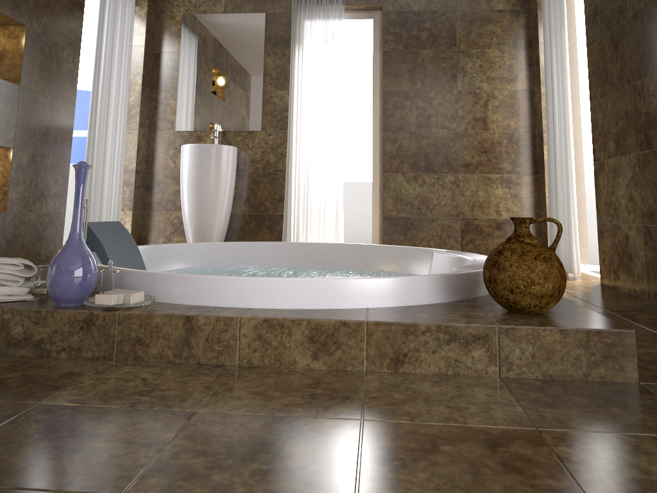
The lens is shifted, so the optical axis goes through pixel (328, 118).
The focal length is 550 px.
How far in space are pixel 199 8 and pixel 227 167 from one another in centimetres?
157

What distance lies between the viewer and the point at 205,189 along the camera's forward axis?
4.35 metres

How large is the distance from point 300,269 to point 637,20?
2172 mm

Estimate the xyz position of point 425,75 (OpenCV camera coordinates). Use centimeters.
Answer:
(84, -37, 478)

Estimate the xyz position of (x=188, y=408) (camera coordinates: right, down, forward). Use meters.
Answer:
(-0.29, 0.59, 1.13)

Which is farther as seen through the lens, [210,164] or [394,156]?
[394,156]

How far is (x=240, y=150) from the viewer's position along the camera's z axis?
481cm

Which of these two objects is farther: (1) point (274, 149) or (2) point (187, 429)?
(1) point (274, 149)

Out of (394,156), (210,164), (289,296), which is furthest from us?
(394,156)

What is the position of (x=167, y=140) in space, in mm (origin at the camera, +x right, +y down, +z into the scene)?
(-1422, 194, 4888)

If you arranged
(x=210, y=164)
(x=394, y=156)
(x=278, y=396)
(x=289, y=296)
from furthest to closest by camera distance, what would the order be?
1. (x=394, y=156)
2. (x=210, y=164)
3. (x=289, y=296)
4. (x=278, y=396)

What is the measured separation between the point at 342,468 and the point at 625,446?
20.3 inches

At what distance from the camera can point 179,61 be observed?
4.99 m

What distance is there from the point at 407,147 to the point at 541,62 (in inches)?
50.5

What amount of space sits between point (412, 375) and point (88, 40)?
432 cm

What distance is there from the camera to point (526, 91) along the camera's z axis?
4.68 meters

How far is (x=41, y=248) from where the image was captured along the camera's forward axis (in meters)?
3.36

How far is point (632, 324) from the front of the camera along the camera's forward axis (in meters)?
2.08

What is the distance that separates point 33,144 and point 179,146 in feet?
5.43

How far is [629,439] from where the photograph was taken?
1.02 meters

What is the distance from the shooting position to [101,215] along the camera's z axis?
3.98 metres

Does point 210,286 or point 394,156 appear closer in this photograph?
point 210,286

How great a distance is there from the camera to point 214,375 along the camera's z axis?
4.45 ft
